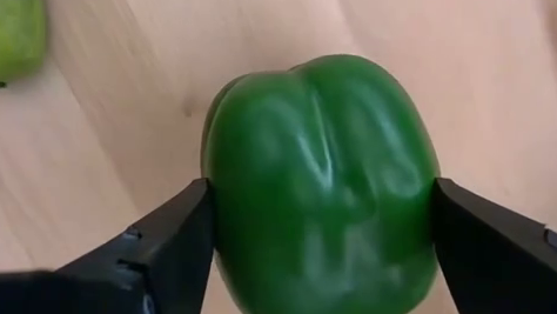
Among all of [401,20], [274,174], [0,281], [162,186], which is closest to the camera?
[0,281]

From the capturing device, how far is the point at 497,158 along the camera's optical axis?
211 mm

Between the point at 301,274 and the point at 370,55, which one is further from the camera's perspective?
the point at 370,55

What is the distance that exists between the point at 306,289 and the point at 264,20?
0.135 meters

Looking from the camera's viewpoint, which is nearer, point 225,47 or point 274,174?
point 274,174

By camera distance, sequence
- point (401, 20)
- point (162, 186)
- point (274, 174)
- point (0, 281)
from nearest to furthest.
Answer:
point (0, 281) < point (274, 174) < point (401, 20) < point (162, 186)

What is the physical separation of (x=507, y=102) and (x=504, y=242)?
16.1 centimetres

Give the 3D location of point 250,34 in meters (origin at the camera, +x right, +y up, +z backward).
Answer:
(-0.014, 0.061, -0.188)

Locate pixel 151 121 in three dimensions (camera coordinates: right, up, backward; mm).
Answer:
(-66, 18, -199)

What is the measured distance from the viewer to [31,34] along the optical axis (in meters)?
0.163

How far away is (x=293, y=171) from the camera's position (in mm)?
94

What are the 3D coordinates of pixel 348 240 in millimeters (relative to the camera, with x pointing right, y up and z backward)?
(17, -21, -96)

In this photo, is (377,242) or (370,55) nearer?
(377,242)

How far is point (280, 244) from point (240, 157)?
2.4 cm

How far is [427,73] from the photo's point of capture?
197 millimetres

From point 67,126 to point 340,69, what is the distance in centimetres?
15.7

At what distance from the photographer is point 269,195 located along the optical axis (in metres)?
0.095

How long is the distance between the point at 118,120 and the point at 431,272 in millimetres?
164

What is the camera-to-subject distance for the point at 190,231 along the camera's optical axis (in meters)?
0.082

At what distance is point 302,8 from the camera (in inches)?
7.31

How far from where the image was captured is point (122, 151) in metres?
0.203

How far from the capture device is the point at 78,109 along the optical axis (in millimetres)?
196
